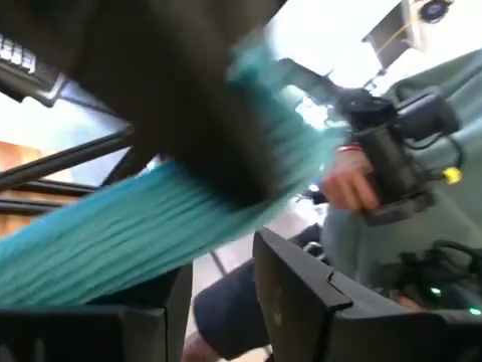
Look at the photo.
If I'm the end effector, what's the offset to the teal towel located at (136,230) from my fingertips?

left 0.8 in; up 1.0 in; back 1.6 in

